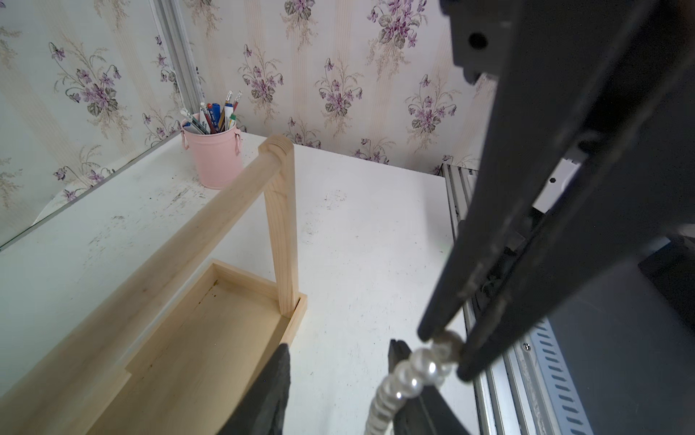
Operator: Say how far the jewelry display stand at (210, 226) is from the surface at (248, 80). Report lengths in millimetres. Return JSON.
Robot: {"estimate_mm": 662}
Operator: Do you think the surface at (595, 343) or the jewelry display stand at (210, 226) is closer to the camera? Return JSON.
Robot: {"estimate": "jewelry display stand at (210, 226)"}
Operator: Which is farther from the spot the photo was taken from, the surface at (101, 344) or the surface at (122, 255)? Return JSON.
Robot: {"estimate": "surface at (122, 255)"}
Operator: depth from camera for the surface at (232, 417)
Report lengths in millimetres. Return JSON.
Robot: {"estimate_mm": 62}
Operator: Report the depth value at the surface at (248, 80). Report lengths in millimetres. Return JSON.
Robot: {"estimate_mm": 660}
